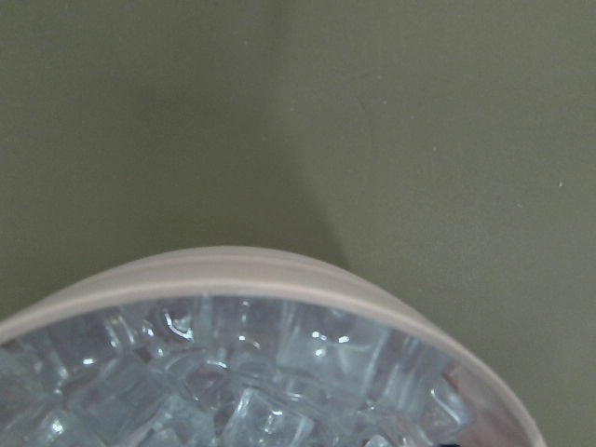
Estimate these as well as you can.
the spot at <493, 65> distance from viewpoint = 174mm
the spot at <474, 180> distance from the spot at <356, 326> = 83mm
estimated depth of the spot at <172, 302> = 162mm
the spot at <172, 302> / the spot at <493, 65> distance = 157mm
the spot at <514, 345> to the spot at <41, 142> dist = 237mm
